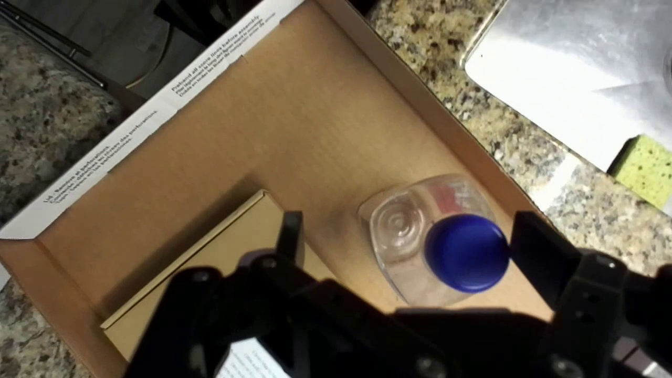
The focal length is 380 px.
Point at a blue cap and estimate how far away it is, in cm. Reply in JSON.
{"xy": [468, 253], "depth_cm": 14.7}
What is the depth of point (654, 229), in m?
0.33
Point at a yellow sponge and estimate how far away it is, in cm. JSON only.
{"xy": [640, 168], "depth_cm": 47.2}
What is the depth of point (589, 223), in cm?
32.9
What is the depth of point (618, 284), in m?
0.11
